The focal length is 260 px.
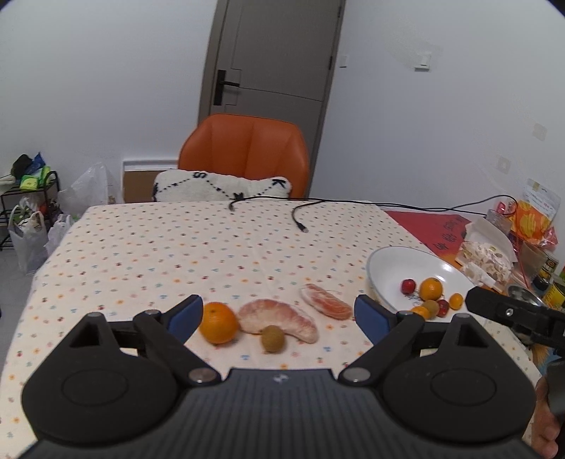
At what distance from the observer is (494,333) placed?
0.294 meters

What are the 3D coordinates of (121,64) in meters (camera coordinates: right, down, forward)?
(-0.965, -1.035, 1.114)

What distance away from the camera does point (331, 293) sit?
344 mm

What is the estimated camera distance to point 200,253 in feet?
1.237

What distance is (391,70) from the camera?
1101mm

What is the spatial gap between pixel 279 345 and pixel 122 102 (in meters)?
1.674

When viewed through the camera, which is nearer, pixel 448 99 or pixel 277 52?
pixel 448 99

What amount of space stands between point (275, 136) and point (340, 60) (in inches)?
43.89

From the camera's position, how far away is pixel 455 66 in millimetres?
748

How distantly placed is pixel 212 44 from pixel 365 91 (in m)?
0.970

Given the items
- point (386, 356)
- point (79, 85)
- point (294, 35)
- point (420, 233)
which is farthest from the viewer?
point (294, 35)

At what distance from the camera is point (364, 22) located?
119.1 cm

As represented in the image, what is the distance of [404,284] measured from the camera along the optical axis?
1.153ft

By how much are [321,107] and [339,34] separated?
599 mm

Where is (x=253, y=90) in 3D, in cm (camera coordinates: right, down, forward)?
(-18.1, -93.2, 150.0)

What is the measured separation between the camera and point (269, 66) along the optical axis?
1443 mm

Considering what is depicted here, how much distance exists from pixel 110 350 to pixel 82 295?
0.272 metres

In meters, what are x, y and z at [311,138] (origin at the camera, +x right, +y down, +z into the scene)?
(0.219, -0.708, 1.803)

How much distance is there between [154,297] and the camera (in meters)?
0.281

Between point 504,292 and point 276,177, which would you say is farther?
point 276,177

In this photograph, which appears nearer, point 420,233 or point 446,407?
point 446,407

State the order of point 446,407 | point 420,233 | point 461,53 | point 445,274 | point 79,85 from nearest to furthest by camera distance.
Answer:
1. point 446,407
2. point 445,274
3. point 420,233
4. point 461,53
5. point 79,85

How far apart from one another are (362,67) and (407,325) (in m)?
1.670
